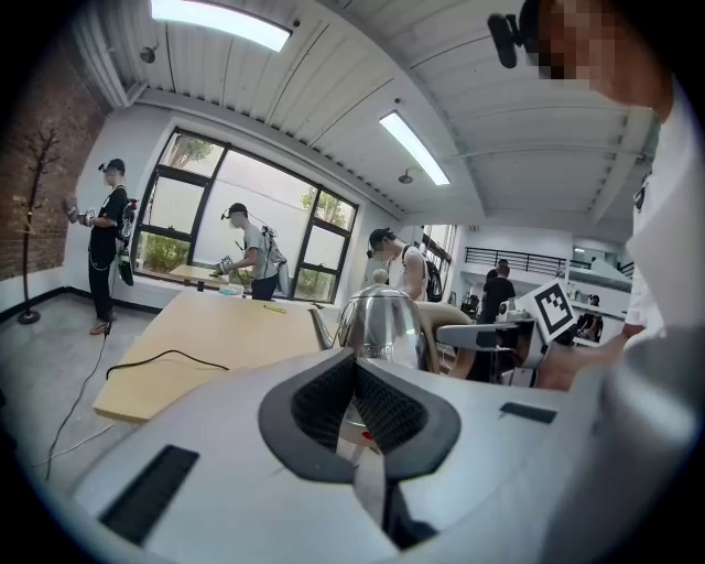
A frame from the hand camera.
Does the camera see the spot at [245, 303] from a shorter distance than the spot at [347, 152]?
yes

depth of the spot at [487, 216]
2.46 m

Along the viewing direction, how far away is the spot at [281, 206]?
2.51 m

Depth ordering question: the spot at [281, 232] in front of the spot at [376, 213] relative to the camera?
yes

